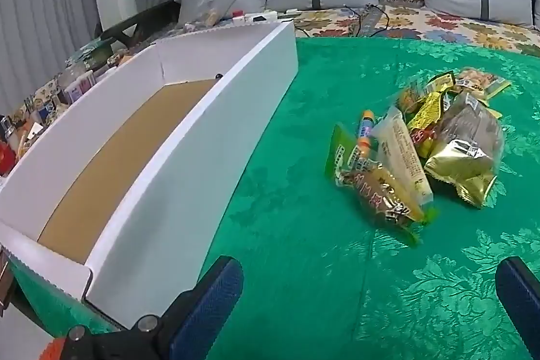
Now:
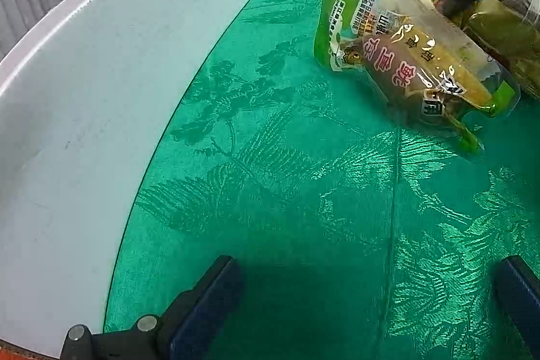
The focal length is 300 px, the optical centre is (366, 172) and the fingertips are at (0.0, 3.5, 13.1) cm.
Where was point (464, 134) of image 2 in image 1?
[410, 235]
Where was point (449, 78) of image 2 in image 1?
[401, 203]
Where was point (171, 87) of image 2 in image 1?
[229, 185]
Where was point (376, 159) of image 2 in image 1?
[358, 247]
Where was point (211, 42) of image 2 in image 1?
[251, 148]
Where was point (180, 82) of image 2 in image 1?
[233, 181]
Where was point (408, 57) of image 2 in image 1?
[379, 190]
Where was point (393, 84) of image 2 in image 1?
[369, 205]
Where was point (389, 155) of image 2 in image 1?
[366, 245]
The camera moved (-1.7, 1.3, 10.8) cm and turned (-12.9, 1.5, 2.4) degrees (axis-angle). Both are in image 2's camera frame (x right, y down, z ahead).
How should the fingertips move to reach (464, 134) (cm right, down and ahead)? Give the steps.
Same point in image 1: (410, 235)
Lens distortion: small
Corrected for the turn = (410, 235) rotated by (12.9, -1.5, -2.4) degrees = (402, 165)
Disparity in x = 402 - 464 = -62 px
Pixels from centre = 402 - 366 = 36 px
Depth = (focal length * move right - pixels from centre * move ahead) / disparity = (300 * (-1.7) - 36 * 10.8) / (-62) = (-510 - 388.8) / (-62) = -898.8 / (-62) = 14.5 cm
Right of the camera: about 4.9 cm
Down from the camera: about -1.9 cm
Offset = (right, down, depth) - fingertips = (4.9, -1.9, 14.5) - (0.0, 3.5, 13.1) = (4.9, -5.4, 1.4) cm
Between the fingers? no
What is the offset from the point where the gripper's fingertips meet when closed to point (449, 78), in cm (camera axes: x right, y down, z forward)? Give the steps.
Same point in image 1: (401, 203)
Lens distortion: too large to triangulate
Depth by eye: about 13.1 cm
Right of the camera: about 3.8 cm
Down from the camera: about -4.4 cm
Offset = (right, down, depth) - fingertips = (3.8, -4.4, 13.1) - (0.0, 3.5, 13.1) = (3.8, -7.9, 0.0) cm
Between the fingers? no
